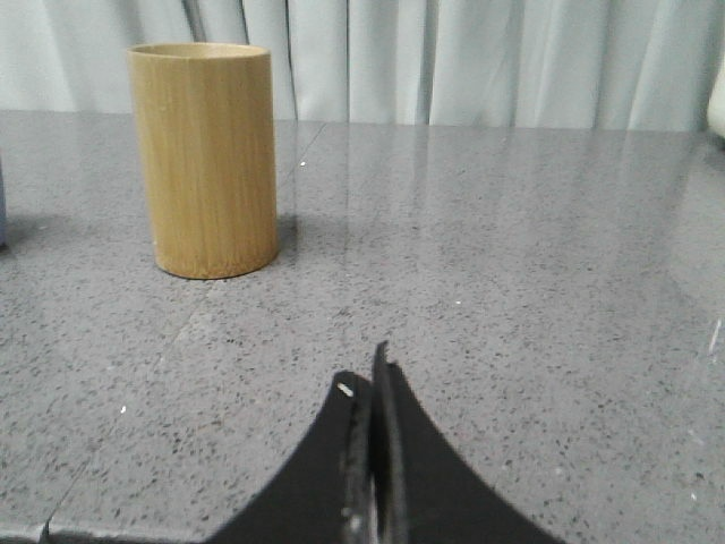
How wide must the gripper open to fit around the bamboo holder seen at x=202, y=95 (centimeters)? approximately 7.5 centimeters
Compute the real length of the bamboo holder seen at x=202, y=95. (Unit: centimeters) approximately 15.0 centimeters
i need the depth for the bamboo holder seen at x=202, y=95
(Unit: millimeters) approximately 299 millimeters
